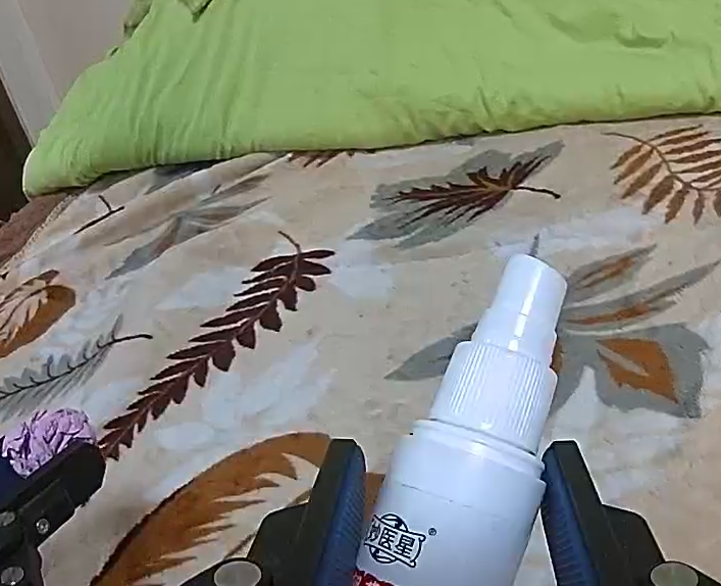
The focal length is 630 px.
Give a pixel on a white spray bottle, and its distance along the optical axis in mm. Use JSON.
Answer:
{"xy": [449, 528], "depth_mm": 98}

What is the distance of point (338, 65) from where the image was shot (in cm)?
57.5

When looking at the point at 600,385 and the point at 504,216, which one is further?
the point at 504,216

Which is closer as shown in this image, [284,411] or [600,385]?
[600,385]

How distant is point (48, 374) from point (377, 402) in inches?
10.69

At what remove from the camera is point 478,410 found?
10.8 centimetres

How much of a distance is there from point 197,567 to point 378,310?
0.181 m

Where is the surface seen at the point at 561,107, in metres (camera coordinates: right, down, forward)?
(0.164, -0.155, 0.485)

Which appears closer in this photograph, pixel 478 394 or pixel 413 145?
pixel 478 394

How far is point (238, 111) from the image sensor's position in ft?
2.005

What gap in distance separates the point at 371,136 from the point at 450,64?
0.097 meters

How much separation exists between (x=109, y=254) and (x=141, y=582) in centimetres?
37.1

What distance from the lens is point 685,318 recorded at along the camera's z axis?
272 millimetres

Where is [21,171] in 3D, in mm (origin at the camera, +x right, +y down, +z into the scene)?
(-702, -244, 1136)

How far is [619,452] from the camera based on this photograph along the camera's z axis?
0.226m

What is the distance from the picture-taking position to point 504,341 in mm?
116

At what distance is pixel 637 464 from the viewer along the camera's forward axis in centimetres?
21.8

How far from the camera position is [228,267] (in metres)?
0.438
